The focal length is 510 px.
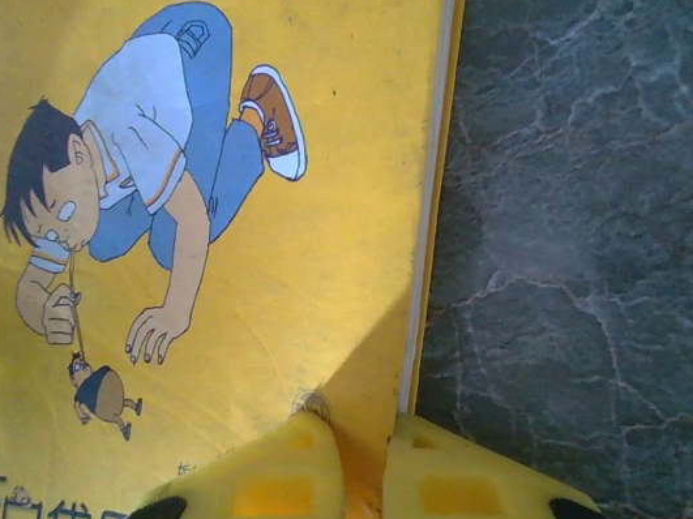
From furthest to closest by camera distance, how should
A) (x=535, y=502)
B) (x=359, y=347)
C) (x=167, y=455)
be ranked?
(x=167, y=455) > (x=359, y=347) > (x=535, y=502)

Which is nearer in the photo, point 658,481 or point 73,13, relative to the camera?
point 658,481

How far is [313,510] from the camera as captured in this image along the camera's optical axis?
6.2 cm

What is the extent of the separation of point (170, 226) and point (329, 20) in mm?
52

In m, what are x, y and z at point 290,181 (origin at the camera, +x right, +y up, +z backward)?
(-0.010, 0.014, -0.093)

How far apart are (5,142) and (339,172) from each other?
0.310 ft

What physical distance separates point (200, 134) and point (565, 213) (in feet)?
0.231

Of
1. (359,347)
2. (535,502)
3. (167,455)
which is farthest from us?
(167,455)

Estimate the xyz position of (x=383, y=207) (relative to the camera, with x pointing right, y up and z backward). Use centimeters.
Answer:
(0.6, 0.9, -8.4)

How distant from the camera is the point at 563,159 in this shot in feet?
0.267

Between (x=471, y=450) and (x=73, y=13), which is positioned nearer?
(x=471, y=450)

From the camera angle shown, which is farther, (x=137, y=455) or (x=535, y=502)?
(x=137, y=455)

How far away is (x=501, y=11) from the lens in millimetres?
86

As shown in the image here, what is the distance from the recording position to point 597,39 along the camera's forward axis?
79 millimetres

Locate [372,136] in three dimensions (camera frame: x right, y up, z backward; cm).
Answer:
(0.4, 2.1, -8.5)

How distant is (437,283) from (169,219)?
0.057 m

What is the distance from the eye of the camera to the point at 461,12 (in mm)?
89

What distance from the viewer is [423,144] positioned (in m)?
0.081

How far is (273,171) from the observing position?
0.094 m

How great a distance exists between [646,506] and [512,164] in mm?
57

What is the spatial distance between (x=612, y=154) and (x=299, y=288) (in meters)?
0.056

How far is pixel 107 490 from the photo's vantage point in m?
0.113

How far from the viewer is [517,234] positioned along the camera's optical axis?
0.279ft
